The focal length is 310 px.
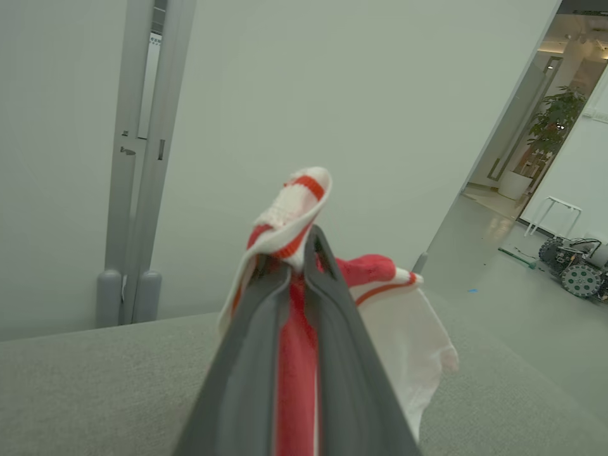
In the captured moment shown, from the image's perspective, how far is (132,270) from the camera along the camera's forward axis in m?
0.58

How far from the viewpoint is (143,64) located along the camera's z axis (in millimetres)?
424

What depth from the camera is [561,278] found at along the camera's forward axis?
2.17 m

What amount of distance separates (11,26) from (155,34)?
0.556ft

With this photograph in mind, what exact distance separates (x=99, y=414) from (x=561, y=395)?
1.984 feet

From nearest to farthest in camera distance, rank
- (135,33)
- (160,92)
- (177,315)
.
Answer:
(135,33) < (160,92) < (177,315)

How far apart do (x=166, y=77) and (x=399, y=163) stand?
60.1 cm

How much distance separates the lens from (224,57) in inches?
18.50

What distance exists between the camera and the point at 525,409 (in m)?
0.41

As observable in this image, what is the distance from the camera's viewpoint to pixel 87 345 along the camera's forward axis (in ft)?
0.94

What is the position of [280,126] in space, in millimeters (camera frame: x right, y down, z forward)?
(-44, -195, 584)

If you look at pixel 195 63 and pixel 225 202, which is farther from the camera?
pixel 225 202

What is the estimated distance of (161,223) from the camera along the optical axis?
55.9 centimetres

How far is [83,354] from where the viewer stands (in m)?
0.28

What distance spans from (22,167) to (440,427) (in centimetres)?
62.2

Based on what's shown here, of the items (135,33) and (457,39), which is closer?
(135,33)

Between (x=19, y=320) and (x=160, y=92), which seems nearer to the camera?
(x=160, y=92)

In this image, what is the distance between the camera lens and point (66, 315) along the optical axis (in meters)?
0.56

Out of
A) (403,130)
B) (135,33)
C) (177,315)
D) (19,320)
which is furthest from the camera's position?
(403,130)

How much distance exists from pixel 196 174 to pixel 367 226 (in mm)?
521

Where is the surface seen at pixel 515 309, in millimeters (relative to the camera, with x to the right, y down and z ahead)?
(1135, 437, 1713)

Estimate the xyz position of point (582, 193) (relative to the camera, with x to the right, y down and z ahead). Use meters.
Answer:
(2.561, -0.318, 2.887)

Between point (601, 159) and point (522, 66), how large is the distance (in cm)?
276.0
